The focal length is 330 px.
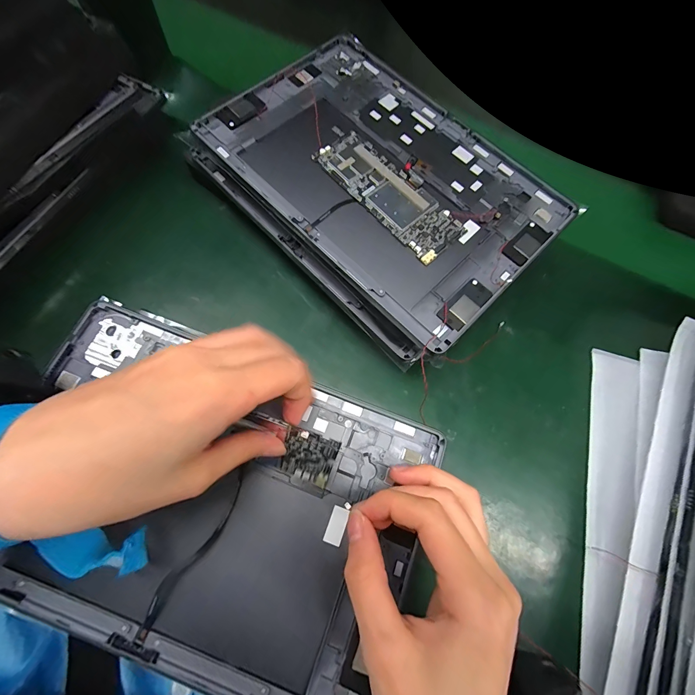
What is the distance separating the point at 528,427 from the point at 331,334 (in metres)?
0.170

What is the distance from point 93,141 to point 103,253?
9.3cm

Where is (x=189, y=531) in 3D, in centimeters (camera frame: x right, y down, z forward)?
(-9.7, 11.3, 20.0)

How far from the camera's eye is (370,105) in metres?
0.271

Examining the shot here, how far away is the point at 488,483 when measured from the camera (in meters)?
0.234

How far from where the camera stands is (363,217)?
23.9cm

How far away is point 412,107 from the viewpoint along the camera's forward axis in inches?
10.72

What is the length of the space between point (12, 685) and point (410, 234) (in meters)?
0.416

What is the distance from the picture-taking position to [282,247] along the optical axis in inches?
10.25

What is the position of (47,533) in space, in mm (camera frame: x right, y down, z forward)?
(-103, 64, 112)

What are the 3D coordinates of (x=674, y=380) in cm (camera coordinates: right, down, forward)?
(24.0, 2.4, 23.9)

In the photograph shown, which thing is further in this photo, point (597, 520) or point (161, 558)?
point (597, 520)

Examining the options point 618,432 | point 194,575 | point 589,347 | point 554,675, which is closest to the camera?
point 554,675

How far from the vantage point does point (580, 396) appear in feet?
0.844

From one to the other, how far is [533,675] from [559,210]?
0.289 metres

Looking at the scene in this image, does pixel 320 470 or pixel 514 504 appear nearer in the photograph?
pixel 320 470

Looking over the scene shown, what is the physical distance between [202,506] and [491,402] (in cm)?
21.9

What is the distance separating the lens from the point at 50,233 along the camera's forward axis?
262 mm

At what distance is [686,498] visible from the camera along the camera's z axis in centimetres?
19.4

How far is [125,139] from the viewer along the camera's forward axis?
0.909ft

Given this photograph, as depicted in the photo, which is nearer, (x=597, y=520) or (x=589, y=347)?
(x=597, y=520)

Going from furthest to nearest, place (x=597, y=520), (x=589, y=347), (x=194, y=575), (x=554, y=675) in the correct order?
1. (x=589, y=347)
2. (x=597, y=520)
3. (x=194, y=575)
4. (x=554, y=675)

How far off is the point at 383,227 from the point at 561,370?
0.184 m
